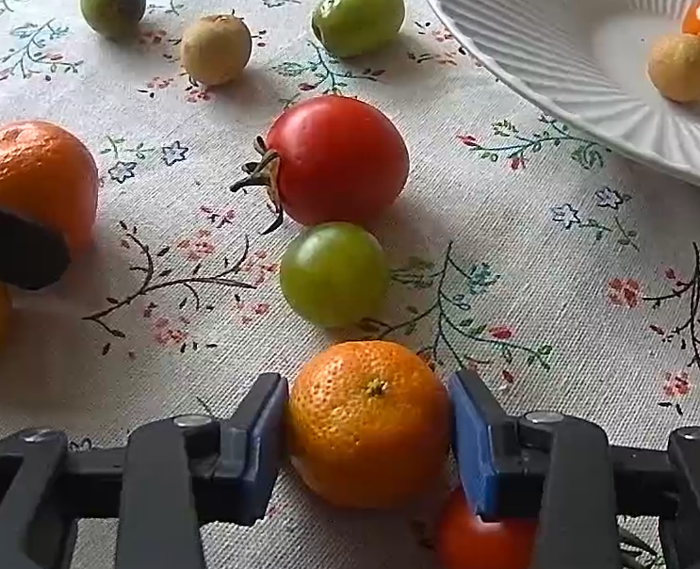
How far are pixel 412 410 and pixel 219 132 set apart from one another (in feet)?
0.442

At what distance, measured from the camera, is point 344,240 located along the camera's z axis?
17.2 cm

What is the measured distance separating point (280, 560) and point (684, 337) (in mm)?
125

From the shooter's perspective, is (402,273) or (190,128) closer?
(402,273)

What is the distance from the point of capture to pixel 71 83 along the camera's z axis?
241 mm

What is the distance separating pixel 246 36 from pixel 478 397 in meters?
0.166

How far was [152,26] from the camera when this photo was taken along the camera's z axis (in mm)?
262

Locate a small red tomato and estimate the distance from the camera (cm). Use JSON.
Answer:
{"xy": [481, 544], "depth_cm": 12.4}

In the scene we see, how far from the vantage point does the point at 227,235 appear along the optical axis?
7.93 inches

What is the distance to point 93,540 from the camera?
147 mm

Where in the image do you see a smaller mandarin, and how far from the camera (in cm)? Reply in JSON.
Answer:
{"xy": [368, 421], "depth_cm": 12.5}

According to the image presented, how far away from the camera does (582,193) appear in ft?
0.686

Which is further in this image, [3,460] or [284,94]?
[284,94]

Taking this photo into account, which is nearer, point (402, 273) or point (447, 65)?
point (402, 273)

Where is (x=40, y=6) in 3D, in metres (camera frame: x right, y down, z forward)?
(-0.138, -0.121, 0.272)

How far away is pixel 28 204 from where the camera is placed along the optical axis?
0.171m

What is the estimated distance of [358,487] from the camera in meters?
0.126

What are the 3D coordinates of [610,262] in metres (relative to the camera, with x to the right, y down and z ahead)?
(0.076, -0.006, 0.195)

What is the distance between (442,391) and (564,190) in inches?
4.07
